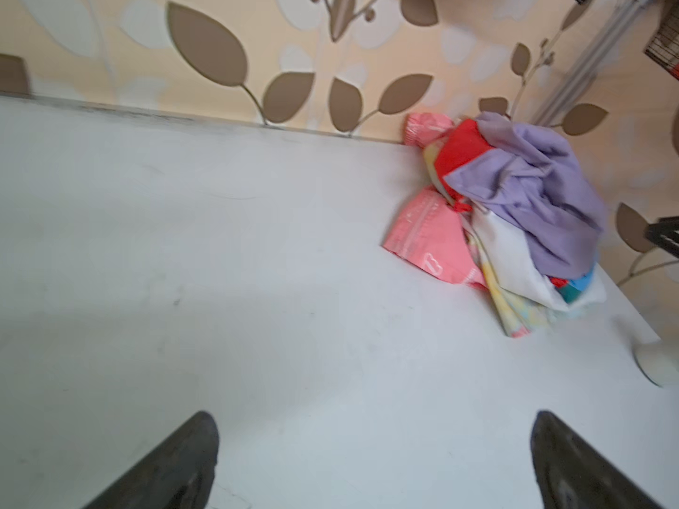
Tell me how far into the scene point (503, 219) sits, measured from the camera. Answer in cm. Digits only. 43.7
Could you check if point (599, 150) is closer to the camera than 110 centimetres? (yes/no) yes
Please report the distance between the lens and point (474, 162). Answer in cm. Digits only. 44.6
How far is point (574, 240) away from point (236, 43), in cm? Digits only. 54.0
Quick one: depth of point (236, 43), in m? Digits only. 0.444
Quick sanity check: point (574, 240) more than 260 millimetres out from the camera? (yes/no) yes
